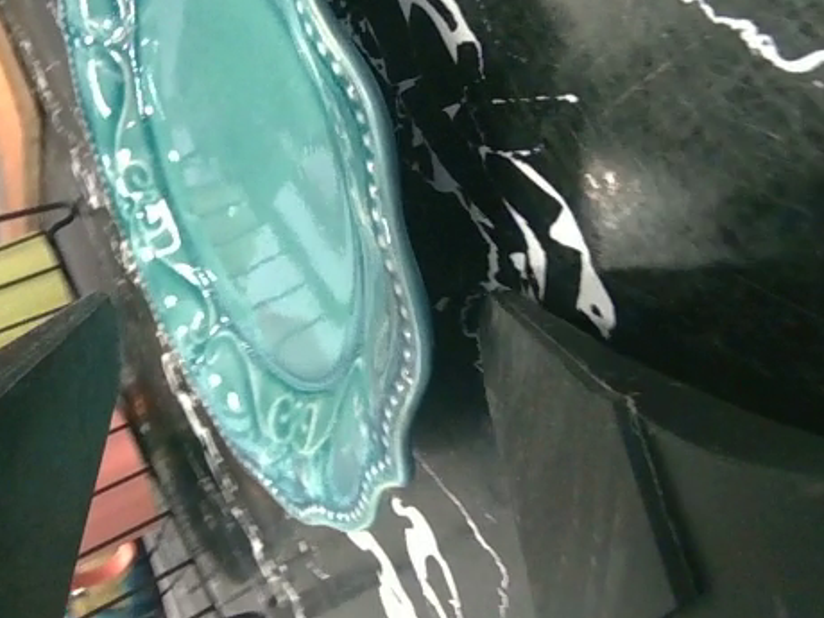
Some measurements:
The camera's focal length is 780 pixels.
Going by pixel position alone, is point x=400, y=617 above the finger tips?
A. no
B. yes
A. no
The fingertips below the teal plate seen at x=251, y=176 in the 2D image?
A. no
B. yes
B. yes
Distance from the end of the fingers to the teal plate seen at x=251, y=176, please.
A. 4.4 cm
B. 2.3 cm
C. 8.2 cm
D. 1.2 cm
C. 8.2 cm
